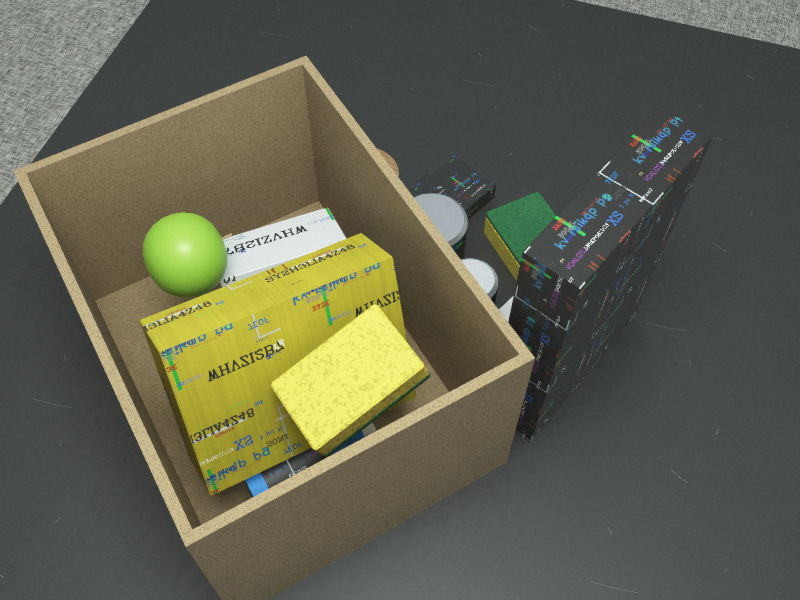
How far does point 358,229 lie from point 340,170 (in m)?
0.072

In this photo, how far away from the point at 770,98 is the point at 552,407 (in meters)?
0.575

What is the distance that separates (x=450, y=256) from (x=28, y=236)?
559 millimetres

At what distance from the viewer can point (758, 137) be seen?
1.126m

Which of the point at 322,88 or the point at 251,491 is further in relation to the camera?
the point at 322,88

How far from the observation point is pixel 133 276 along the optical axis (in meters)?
0.992

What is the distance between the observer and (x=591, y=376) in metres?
0.943

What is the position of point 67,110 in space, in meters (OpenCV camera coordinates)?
(-0.785, -0.447, 2.087)

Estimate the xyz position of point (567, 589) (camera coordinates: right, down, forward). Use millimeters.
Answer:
(156, 270, 824)

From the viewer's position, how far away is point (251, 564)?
72.3 centimetres

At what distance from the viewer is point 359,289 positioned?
775 mm

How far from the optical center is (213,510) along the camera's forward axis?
0.860 meters

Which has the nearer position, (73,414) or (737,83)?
(73,414)

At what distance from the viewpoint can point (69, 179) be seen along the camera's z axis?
2.748 ft

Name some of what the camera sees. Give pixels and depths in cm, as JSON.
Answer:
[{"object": "sponge", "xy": [349, 381], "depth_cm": 73.6}]

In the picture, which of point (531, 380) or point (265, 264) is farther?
point (265, 264)

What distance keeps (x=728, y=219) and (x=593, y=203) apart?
43.0cm

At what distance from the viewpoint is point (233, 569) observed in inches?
27.93
